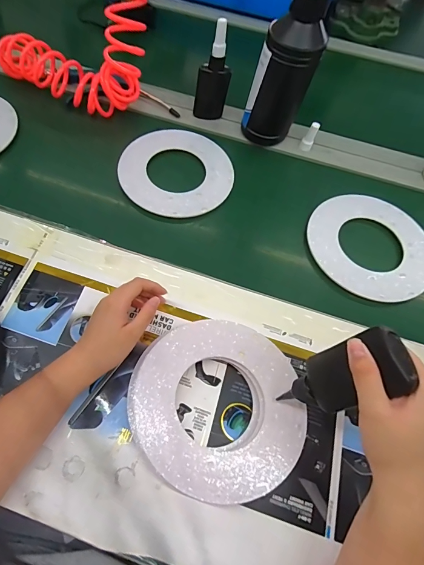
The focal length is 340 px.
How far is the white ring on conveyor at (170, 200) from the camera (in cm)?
58.3
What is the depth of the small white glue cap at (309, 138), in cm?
60.4
